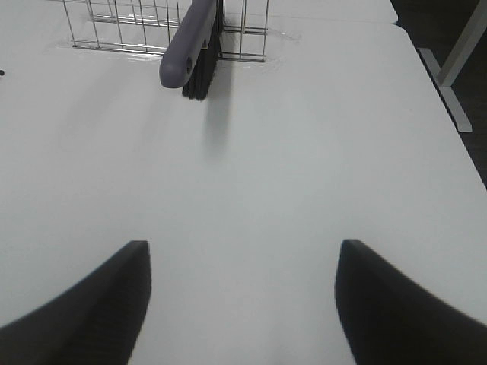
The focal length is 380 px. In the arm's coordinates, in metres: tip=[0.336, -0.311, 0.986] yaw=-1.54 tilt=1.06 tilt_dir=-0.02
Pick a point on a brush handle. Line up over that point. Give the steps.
Brush handle: at (192, 37)
Spot straight below the gripper: below the picture
Gap right in the picture ≈ -0.039 m
Gap up in the picture ≈ 0.308 m
Picture right, in the arm's axes = (cos(yaw), sin(yaw)) = (cos(-1.54), sin(-1.54)) = (0.031, -1.000)
Picture up, in the arm's axes = (-sin(yaw), cos(yaw)) = (1.000, 0.031)
Move = gap right × picture right + gap up × picture up = -0.039 × (0.031, -1.000) + 0.308 × (1.000, 0.031) = (0.307, 0.049) m
New position = tip + move = (0.336, -0.311) + (0.307, 0.049) = (0.643, -0.262) m
Distance to move = √(0.307² + 0.049²) = 0.311 m
Lined up before moving (within 0.02 m)? 0.311 ≥ 0.02, so no
